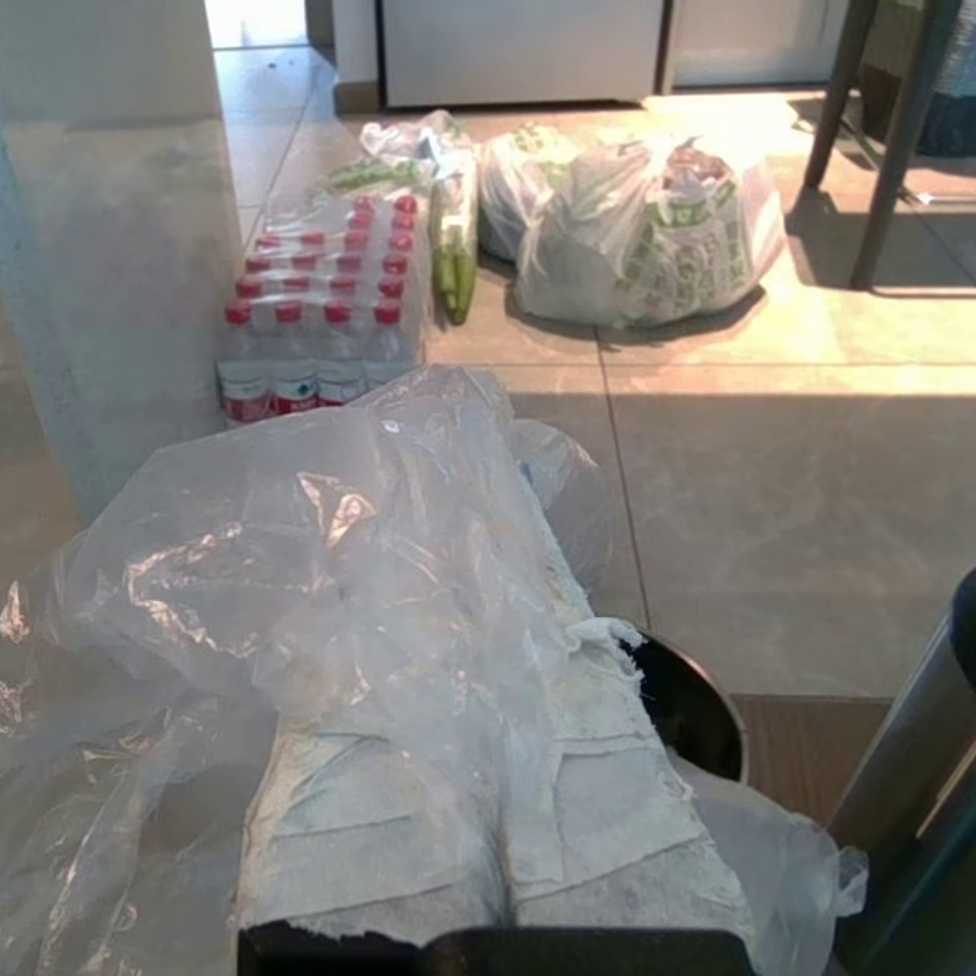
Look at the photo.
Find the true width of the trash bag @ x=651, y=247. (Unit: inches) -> ~10 in
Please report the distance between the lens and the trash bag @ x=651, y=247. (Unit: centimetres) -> ~136 cm
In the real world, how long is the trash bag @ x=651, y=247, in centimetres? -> ~38 cm
